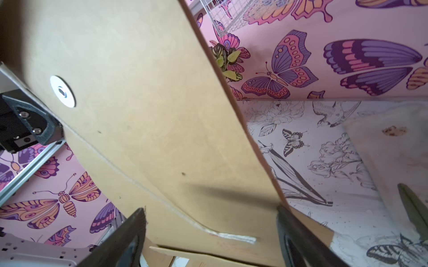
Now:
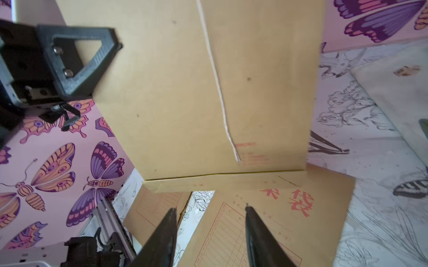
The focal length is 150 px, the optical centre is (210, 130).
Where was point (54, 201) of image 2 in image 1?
[83, 209]
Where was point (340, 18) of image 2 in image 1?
[335, 73]
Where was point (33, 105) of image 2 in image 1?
moved
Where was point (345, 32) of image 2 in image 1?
[341, 84]
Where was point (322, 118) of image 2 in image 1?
[312, 166]
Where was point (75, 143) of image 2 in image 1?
hidden
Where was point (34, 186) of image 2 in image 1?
[71, 195]
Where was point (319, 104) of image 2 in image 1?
[312, 152]
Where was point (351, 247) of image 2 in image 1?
out of view
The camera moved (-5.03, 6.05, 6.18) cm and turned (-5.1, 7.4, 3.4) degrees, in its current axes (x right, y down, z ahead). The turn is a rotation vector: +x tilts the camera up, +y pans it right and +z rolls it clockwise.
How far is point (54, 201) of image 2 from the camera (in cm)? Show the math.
Match in image 1: (83, 209)
Lens distortion: small, but non-square pixels can throw off triangulation
Depth ~ 54.9 cm
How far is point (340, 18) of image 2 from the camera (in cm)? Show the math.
Match in image 1: (335, 73)
Lens distortion: small, but non-square pixels can throw off triangulation
Depth ~ 37.9 cm
